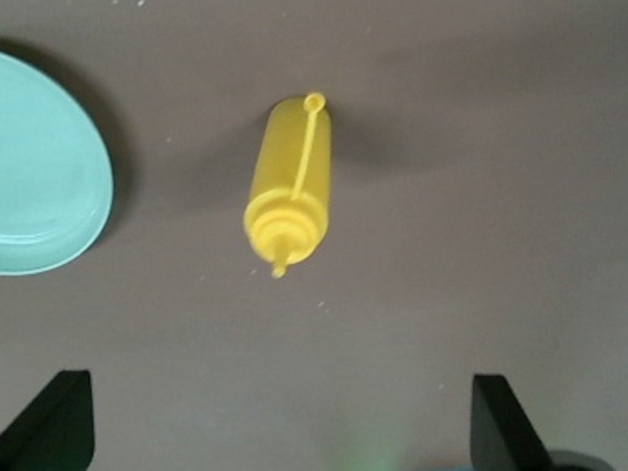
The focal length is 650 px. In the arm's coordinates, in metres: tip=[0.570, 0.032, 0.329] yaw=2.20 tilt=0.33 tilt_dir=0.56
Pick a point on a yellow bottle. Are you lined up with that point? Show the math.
Yellow bottle: at (284, 221)
Spot straight below the gripper: (321, 39)
Error right in the picture ~ -0.017 m
Error up in the picture ~ -0.059 m
Picture right, in the arm's axes = (cos(yaw), sin(yaw)) = (cos(2.20), sin(2.20)) = (-0.589, 0.808)
Picture up, in the arm's axes = (-sin(yaw), cos(yaw)) = (-0.808, -0.589)
Move = error right * picture right + error up * picture up = -0.017 * (-0.589, 0.808) + (-0.059) * (-0.808, -0.589) = (0.058, 0.021) m
Goal = tip + move = (0.570, 0.032) + (0.058, 0.021) = (0.628, 0.053) m
Distance to move = sqrt(0.058**2 + 0.021**2) = 0.062 m
Lined up (within 0.02 m)? 0.062 >= 0.02, so no
